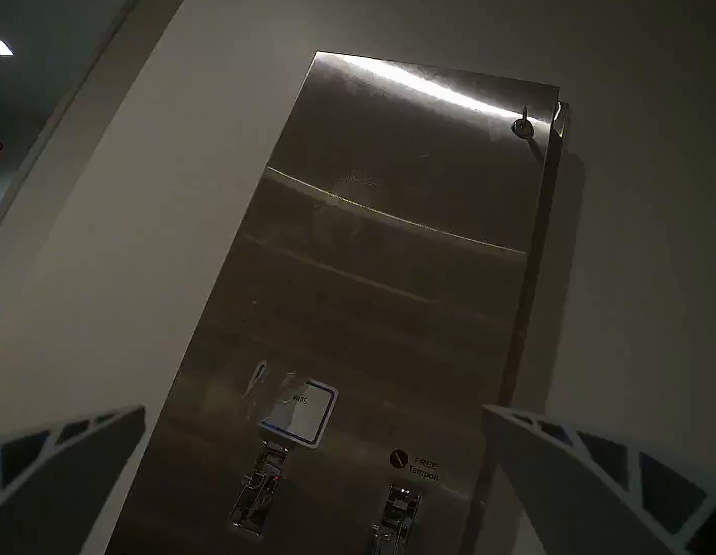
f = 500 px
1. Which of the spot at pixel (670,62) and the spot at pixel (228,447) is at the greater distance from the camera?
spot at pixel (670,62)
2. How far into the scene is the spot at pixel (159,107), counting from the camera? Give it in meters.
0.692
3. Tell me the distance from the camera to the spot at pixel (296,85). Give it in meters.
0.671
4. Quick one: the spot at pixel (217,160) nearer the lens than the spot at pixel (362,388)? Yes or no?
No
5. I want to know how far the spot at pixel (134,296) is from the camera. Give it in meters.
0.575
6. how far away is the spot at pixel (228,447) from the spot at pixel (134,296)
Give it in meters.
0.239
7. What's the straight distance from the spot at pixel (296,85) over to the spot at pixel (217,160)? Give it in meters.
0.153
